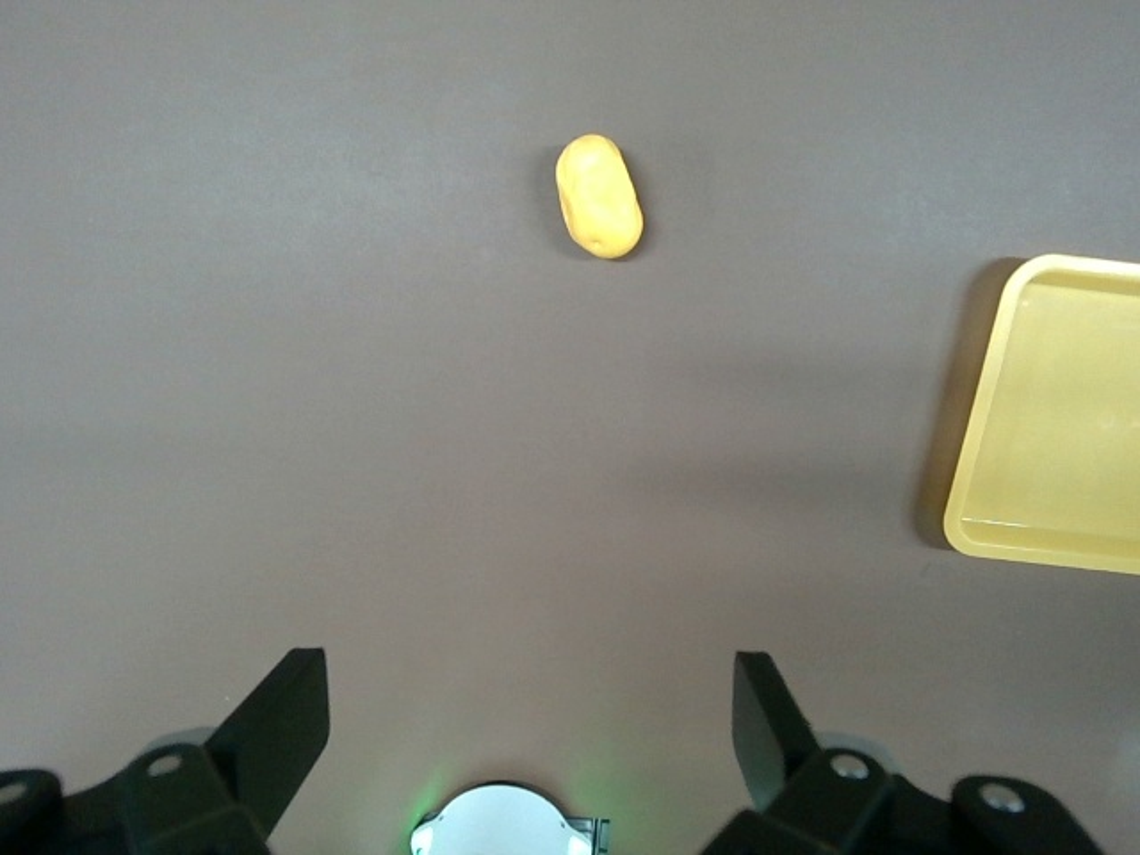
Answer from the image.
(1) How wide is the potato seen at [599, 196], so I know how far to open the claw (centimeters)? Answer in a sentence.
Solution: A gripper closing on the potato seen at [599, 196] needs an opening of about 5.8 cm.
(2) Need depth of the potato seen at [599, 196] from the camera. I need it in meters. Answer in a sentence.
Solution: The potato seen at [599, 196] has a depth from the camera of 0.513 m.
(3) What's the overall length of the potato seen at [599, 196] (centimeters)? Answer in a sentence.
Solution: Measured end to end, the potato seen at [599, 196] is approximately 9.4 cm.
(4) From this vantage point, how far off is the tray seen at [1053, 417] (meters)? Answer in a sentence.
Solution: The distance from the camera to the tray seen at [1053, 417] is 0.602 m.
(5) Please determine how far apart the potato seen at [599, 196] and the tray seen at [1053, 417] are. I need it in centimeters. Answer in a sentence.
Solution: In the real scene, the potato seen at [599, 196] and the tray seen at [1053, 417] are separated by 44.3 cm, point to point.
